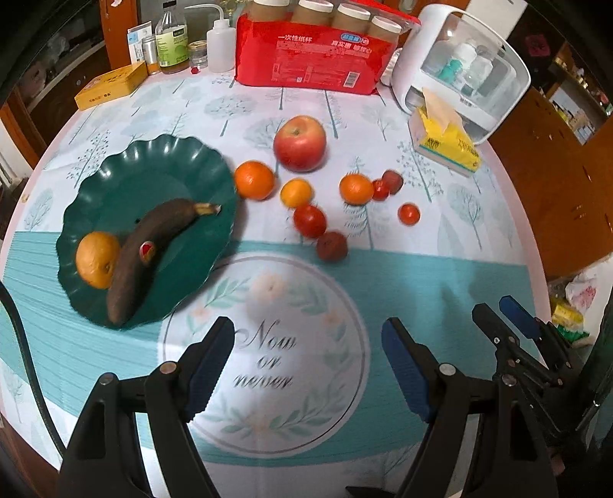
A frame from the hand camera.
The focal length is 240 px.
Find the distance between point column 364, row 72 and the camera. Report lengths in inches. Tell me briefly.
13.1 inches.
Find out if point column 500, row 314 is farther than 17 inches from the camera
(yes/no)
No
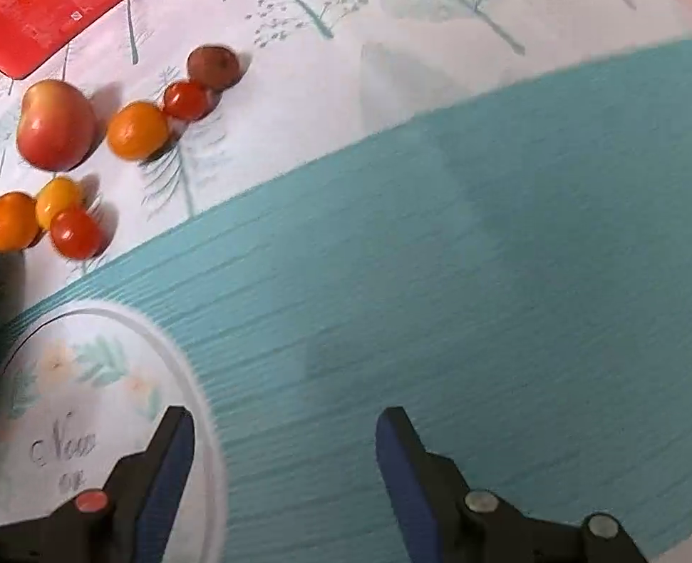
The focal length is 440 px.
Find the distance between point column 168, row 191 and the camera. Report lengths in inches. Tell me briefly.
9.1 inches.
Find out if point column 502, row 42 is farther than 4 inches from the camera
(yes/no)
Yes
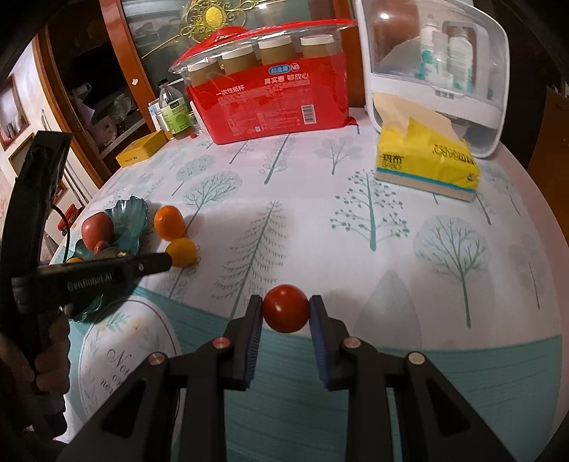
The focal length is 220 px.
Find the distance between point column 143, row 312 and the camera. Report lengths in inches. Tell me briefly.
7.8 inches.
Find out if point column 269, row 111 is farther than 20 inches from the camera
(yes/no)
No
